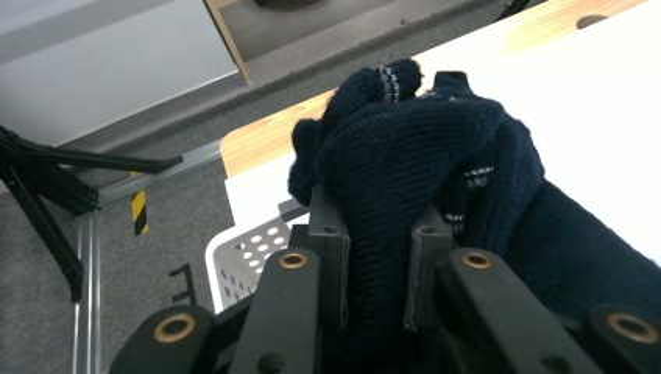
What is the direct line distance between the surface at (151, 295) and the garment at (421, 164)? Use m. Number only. 1.087
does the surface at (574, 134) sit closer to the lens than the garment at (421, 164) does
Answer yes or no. No.
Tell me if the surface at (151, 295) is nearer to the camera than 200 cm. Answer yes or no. Yes.
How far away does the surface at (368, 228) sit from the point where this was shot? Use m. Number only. 0.085
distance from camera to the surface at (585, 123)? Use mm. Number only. 361
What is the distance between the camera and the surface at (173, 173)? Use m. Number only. 1.218
